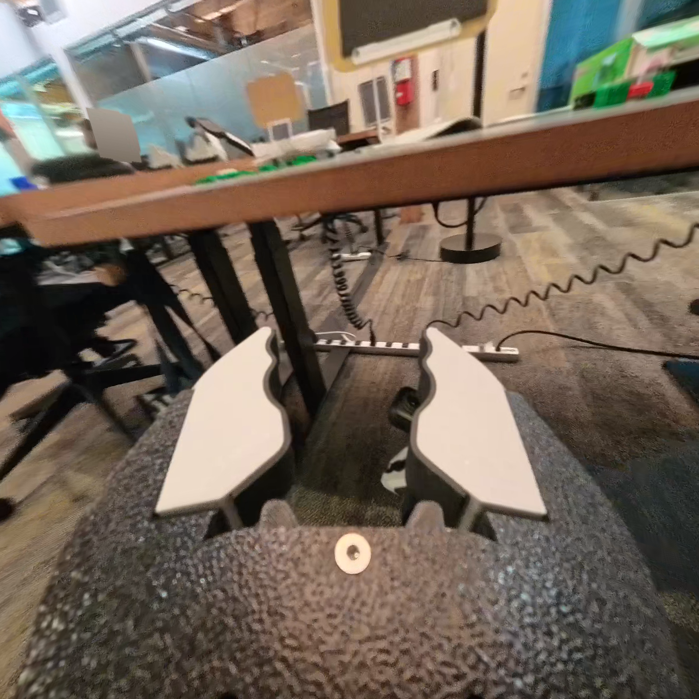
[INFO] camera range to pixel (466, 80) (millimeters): 3068
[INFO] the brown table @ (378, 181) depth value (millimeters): 213
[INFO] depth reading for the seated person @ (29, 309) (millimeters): 655
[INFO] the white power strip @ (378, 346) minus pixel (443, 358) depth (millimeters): 1034
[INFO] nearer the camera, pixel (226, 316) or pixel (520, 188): pixel (520, 188)
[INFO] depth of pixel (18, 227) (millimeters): 427
